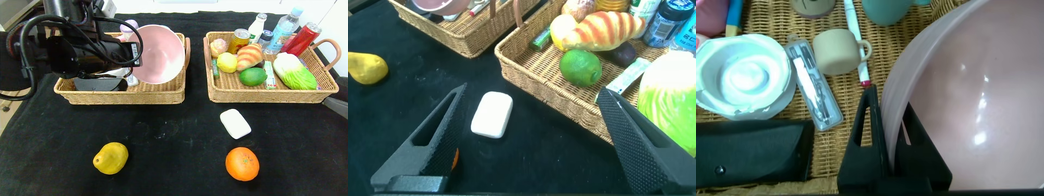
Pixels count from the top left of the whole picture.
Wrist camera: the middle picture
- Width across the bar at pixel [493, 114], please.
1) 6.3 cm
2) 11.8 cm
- 1) 6.3 cm
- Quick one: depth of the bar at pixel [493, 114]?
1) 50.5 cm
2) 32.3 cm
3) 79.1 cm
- 2) 32.3 cm
